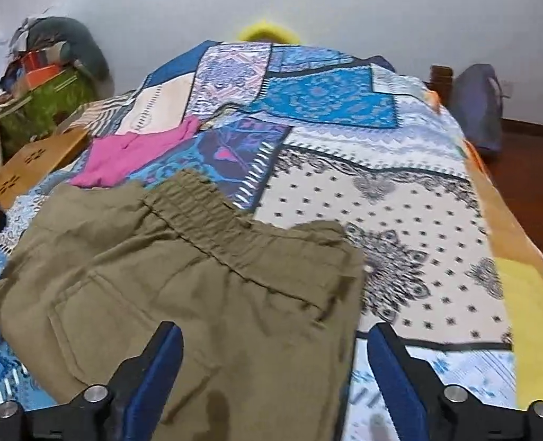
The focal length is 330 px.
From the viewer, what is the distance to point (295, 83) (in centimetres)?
64.0

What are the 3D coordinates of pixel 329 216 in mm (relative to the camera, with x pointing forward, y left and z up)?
(312, -56, 4)

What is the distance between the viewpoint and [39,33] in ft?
3.950

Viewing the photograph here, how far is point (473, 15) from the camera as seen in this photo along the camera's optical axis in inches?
44.09

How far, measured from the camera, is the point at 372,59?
85.0 cm

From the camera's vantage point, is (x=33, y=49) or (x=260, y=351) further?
(x=33, y=49)

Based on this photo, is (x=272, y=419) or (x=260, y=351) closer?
(x=272, y=419)

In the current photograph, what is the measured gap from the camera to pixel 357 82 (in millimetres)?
555

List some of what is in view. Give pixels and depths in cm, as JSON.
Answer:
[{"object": "waistband", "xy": [199, 203], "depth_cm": 24.5}]

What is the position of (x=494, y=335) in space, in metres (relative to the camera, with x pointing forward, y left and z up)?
(0.191, -0.166, -0.082)

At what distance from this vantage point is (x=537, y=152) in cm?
131.2

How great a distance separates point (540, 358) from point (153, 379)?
26.6 cm

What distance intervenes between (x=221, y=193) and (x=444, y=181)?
244 millimetres

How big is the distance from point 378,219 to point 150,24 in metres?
1.646

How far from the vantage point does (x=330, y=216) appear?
0.312m

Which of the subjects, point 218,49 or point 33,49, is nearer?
point 218,49

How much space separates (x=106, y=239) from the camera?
22.4 cm

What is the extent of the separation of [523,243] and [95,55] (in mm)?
1910
